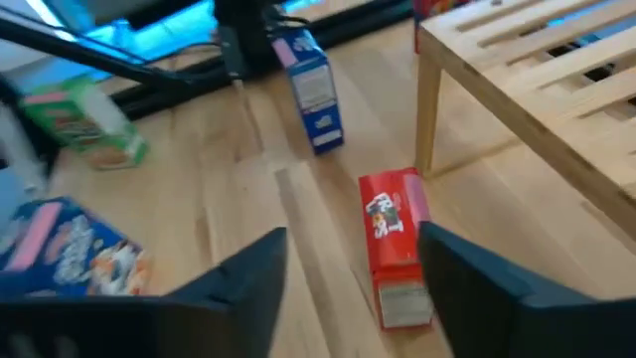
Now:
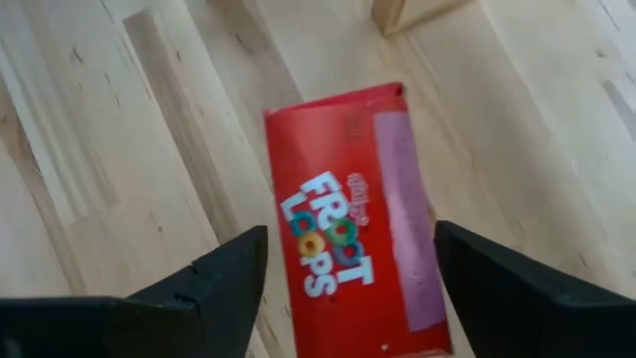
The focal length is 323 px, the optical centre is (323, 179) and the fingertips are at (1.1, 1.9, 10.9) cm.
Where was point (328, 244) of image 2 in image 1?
[384, 217]
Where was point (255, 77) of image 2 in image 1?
[344, 201]
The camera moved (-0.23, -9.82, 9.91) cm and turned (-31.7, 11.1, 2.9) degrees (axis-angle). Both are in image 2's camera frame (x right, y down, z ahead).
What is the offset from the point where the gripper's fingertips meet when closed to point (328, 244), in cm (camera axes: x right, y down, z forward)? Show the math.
Same point in image 1: (384, 217)
Lens distortion: small
With the camera's turn undone = (384, 217) rotated by (31.7, -11.1, -2.9) degrees = (319, 27)
Shift in y = 27 - 244 = -217 px
Pixels from centre = 27 - 179 = -152 px
Depth = (focal length * move down - pixels from centre * move ahead) / shift = (323 * (-9.82) - (-152) * 9.91) / (-217) = (-3171.86 - (-1506.32)) / (-217) = -1665.54 / (-217) = 7.7 cm
Right of the camera = (x - centre x) * depth / focal length = (328 - 323) * 7.7 / 323 = 0.1 cm
Down from the camera = (y - centre y) * depth / focal length = (244 - 179) * 7.7 / 323 = 1.5 cm
From the fingertips = (right, down, depth) - fingertips = (0.1, 1.5, 7.7) - (1.1, 1.9, 10.9) = (-1.0, -0.4, -3.2) cm
Is that point where the fingertips would close? maybe
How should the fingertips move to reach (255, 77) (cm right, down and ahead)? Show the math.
Same point in image 1: (344, 201)
Lens distortion: small
With the camera's turn undone = (344, 201) rotated by (31.7, -11.1, -2.9) degrees = (274, 8)
Shift in y = 8 - 77 = -69 px
Pixels from centre = 8 - 179 = -171 px
Depth = (focal length * move down - pixels from centre * move ahead) / shift = (323 * (-9.82) - (-171) * 9.91) / (-69) = (-3171.86 - (-1694.61)) / (-69) = -1477.25 / (-69) = 21.4 cm
Right of the camera = (x - centre x) * depth / focal length = (255 - 323) * 21.4 / 323 = -4.5 cm
Down from the camera = (y - centre y) * depth / focal length = (77 - 179) * 21.4 / 323 = -6.8 cm
From the fingertips = (right, down, depth) - fingertips = (-4.5, -6.8, 21.4) - (1.1, 1.9, 10.9) = (-5.6, -8.7, 10.5) cm
Is that point where the fingertips would close? no
